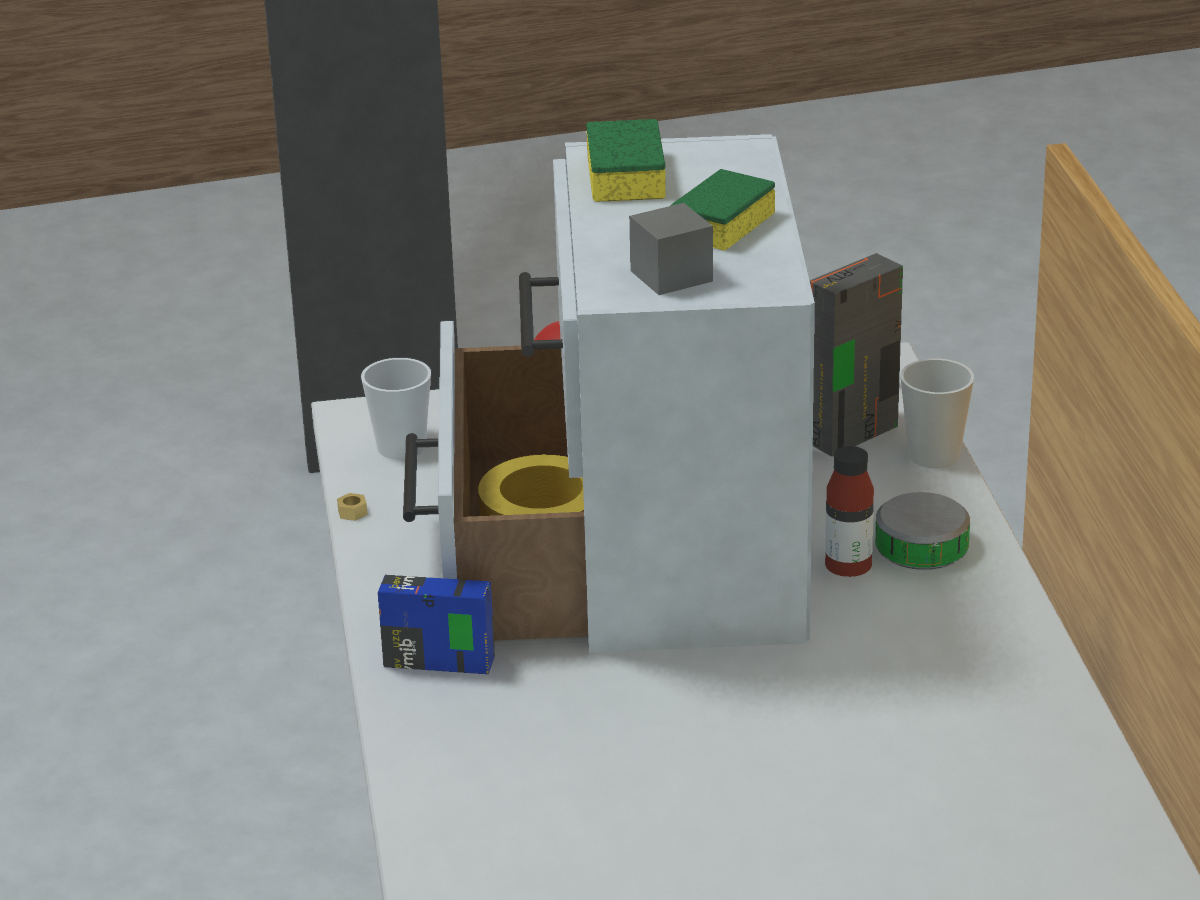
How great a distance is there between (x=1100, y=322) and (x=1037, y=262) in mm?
2275

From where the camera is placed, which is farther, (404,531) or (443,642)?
(404,531)

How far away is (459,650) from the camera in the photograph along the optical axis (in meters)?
2.385

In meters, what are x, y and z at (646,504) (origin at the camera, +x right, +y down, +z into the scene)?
(0.039, 0.046, 2.344)

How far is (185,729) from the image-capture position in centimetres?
380.2

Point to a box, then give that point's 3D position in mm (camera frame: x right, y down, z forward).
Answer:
(856,352), at (244, -93, 2655)

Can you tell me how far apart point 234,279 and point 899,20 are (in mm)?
1481

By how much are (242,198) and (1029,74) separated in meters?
1.624

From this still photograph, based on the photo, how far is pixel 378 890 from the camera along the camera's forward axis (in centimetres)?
349.6

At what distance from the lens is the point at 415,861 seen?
7.145 feet

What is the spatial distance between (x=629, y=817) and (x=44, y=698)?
183.6 cm

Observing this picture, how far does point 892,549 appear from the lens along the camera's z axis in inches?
99.06

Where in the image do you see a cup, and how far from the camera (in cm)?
(935, 410), 262.8 cm

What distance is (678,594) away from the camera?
7.845 feet

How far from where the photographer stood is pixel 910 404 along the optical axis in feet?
8.663

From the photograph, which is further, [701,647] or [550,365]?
[550,365]

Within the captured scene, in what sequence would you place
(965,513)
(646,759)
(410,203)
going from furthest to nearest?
(410,203) → (965,513) → (646,759)

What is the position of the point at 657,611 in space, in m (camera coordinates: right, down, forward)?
(0.049, 0.139, 2.399)

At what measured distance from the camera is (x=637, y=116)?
5.503 metres
